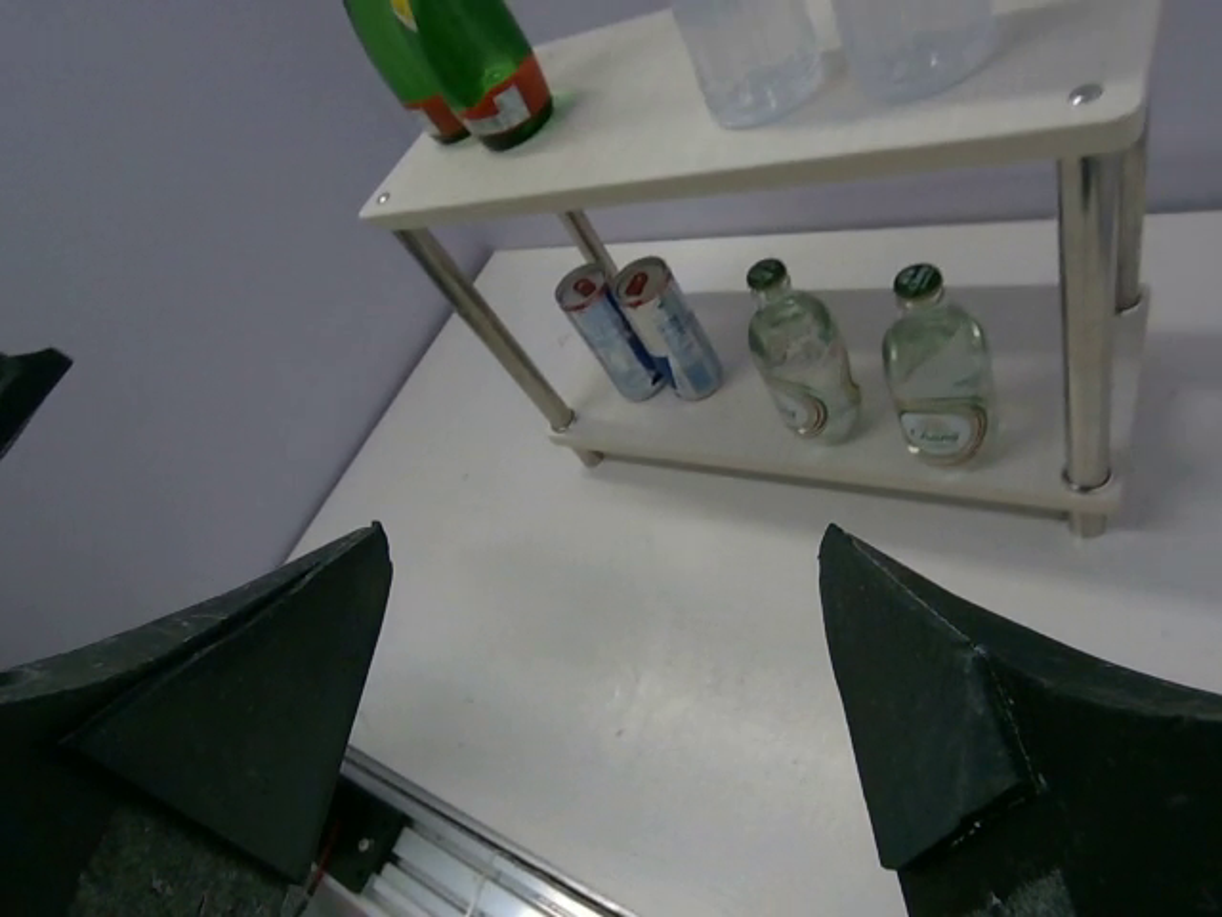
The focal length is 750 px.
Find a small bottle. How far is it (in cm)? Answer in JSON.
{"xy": [799, 354], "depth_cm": 52.2}
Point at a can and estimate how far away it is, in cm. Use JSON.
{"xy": [652, 297], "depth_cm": 60.3}
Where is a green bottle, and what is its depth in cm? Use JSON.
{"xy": [478, 48], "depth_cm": 46.0}
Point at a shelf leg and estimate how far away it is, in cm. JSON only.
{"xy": [422, 243], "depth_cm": 58.6}
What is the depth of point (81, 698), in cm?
6.8
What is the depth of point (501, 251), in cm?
115.8
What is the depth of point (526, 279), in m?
1.075
